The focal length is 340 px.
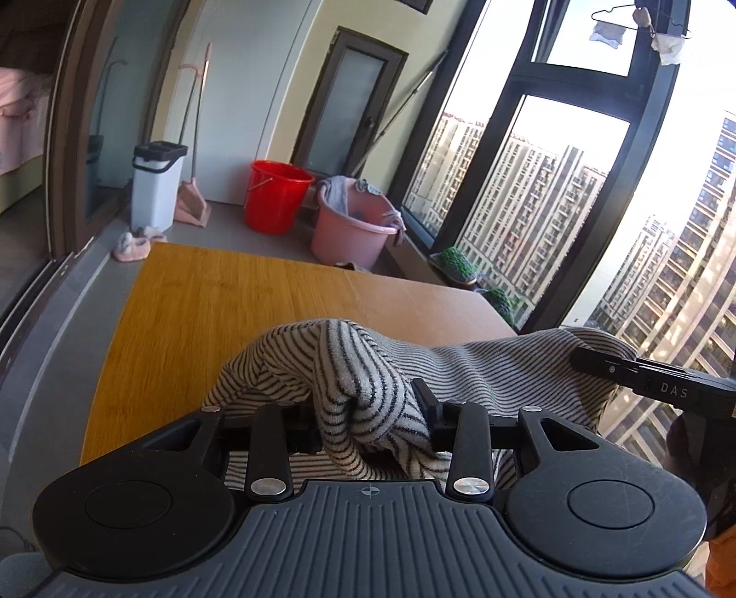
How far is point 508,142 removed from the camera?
1268 mm

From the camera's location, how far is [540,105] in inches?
43.37

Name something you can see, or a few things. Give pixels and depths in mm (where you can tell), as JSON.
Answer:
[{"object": "wooden table", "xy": [207, 299], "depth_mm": 324}, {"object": "black-and-white striped garment", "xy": [483, 368]}]

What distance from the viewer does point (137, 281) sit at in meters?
0.299

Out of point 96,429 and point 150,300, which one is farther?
point 150,300

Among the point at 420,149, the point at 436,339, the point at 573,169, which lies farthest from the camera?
the point at 420,149

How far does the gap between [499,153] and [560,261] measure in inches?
23.22

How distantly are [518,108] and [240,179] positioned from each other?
1.474 meters

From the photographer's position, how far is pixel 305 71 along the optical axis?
59.58 inches

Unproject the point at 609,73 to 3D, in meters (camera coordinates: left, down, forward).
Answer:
(-0.767, -0.736, 0.697)

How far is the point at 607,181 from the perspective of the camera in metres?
0.774

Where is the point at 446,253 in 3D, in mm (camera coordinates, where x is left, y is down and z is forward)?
(-324, -210, 1397)

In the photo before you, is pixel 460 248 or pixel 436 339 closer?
pixel 436 339

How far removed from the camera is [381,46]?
4.977 ft

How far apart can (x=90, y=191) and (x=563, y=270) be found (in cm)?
189.3

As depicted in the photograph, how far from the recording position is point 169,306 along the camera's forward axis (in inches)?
11.48

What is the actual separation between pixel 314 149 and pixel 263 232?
0.584 meters

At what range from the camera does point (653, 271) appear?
0.724m
